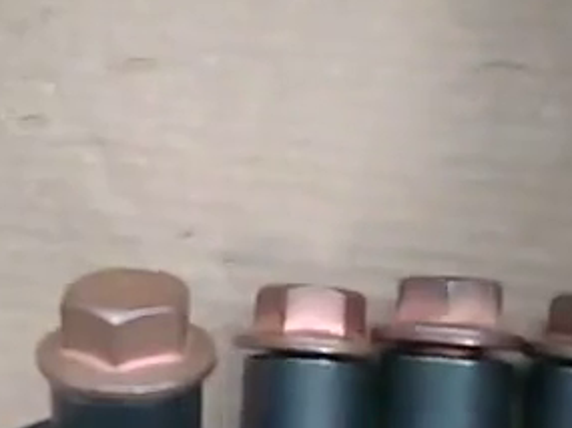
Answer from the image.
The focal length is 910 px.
1. Guess how far the copper bolt at column 300, row 318 is from the lens.
132 millimeters.
2. Please, the length of the copper bolt at column 300, row 318?
16 millimeters.
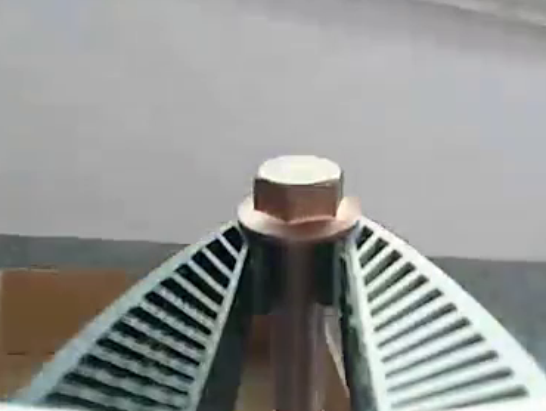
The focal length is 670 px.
3. Guess how far the bolt is from the lens.
113 millimeters.
